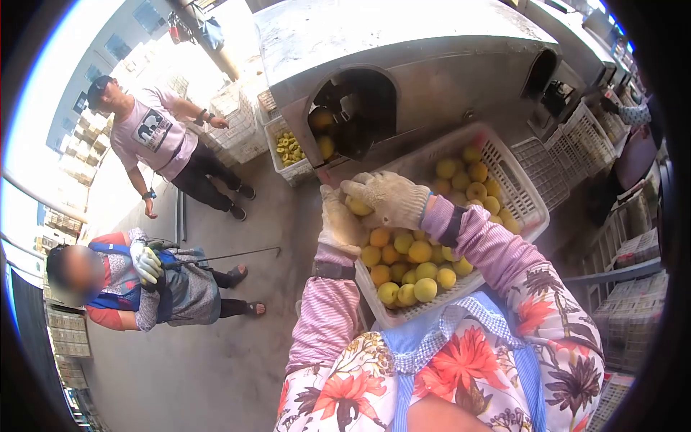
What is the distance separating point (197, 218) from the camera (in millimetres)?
1862

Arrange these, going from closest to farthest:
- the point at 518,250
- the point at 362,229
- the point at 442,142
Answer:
the point at 518,250 → the point at 362,229 → the point at 442,142

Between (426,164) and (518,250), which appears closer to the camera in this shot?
(518,250)

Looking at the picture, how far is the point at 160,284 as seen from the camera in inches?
26.53

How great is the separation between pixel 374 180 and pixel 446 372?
0.942 feet

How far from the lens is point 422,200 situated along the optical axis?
318 mm

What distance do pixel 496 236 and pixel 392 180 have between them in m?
0.187

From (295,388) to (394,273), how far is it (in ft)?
1.493

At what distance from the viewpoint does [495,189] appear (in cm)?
52.6

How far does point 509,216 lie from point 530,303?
45.5cm

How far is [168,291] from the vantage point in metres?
0.706

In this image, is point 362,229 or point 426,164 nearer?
point 362,229

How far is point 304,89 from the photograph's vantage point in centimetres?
29.1

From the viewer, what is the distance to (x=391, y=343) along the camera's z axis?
0.811ft

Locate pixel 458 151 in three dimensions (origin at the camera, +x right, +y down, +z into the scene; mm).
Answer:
(359, -196, 567)

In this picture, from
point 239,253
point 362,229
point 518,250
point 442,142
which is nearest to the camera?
point 518,250

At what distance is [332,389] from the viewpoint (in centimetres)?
19.6

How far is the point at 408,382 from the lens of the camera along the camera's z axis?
0.171m

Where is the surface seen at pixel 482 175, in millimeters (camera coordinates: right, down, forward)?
(414, -120, 526)

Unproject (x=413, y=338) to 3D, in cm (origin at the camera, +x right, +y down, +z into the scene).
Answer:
(9.9, 15.8, 24.8)

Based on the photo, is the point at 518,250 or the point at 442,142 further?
the point at 442,142

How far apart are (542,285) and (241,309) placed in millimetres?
1734

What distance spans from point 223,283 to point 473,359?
1736 mm
